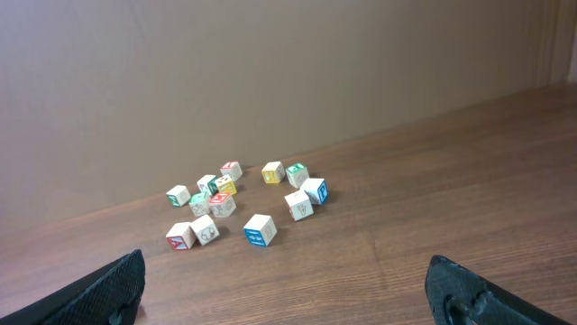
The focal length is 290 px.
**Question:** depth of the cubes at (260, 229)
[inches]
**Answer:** It's 15.1 in away.

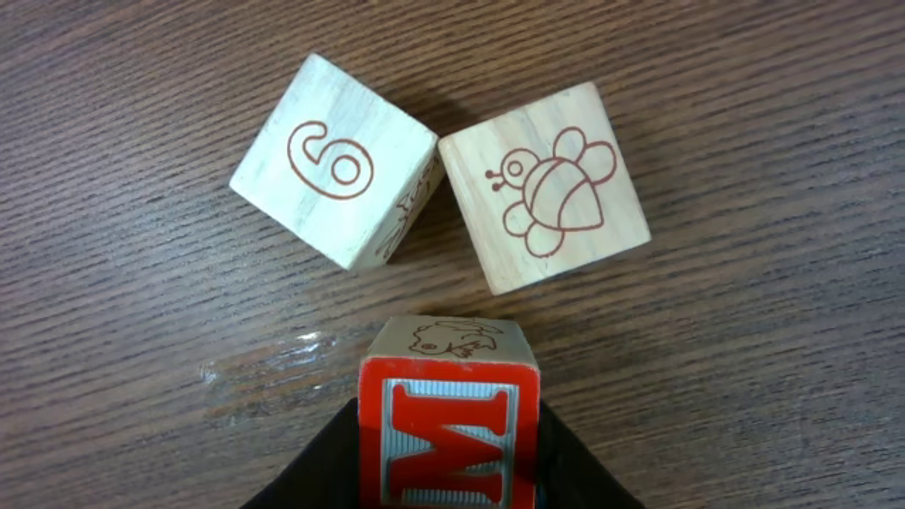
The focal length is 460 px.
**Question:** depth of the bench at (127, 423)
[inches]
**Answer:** It's 4.9 in away.

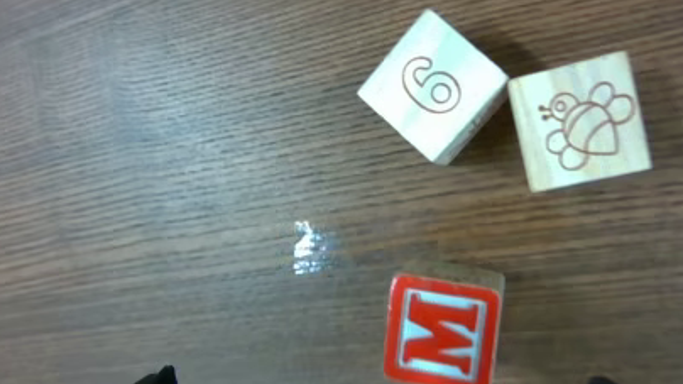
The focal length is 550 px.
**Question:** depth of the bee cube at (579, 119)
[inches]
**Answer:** It's 5.4 in away.

